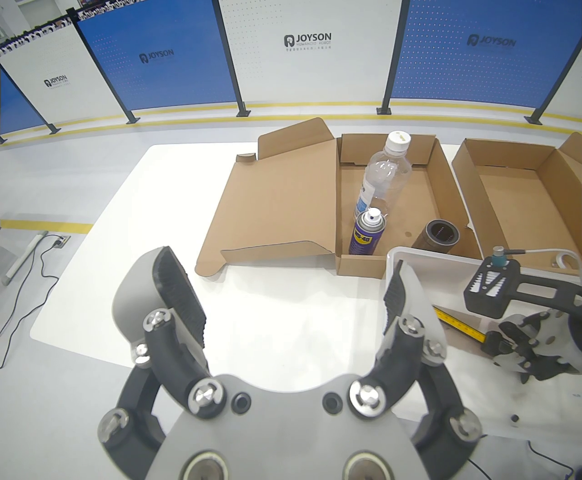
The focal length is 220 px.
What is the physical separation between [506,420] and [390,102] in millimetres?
2558

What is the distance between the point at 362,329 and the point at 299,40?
238.2 centimetres

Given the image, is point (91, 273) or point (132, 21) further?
point (132, 21)

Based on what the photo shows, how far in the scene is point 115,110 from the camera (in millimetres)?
2559

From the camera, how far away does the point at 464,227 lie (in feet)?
1.142

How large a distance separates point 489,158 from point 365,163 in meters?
0.280

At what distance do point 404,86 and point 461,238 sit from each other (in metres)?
2.311

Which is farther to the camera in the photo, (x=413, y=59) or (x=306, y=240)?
(x=413, y=59)

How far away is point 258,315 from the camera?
36.6 cm

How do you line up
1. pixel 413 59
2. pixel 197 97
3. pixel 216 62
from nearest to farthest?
pixel 413 59
pixel 216 62
pixel 197 97

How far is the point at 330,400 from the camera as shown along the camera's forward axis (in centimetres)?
6.1

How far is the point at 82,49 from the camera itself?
1.960 metres

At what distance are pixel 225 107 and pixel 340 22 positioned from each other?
1353mm

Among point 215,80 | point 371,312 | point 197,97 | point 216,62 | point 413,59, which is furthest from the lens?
point 197,97

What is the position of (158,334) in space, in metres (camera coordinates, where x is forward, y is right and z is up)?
(0.077, -0.046, -0.031)

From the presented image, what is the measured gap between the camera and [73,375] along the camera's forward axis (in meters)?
0.904

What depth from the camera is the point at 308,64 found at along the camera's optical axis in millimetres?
1913

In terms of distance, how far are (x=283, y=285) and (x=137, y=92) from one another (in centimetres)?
315.9

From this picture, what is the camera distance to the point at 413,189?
0.471 metres

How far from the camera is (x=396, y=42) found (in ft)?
5.447

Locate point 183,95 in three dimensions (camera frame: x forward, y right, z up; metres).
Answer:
(2.306, -1.130, 1.685)

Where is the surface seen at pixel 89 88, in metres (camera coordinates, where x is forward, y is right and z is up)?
(2.333, -2.304, 1.884)

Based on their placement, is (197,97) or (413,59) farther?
(197,97)
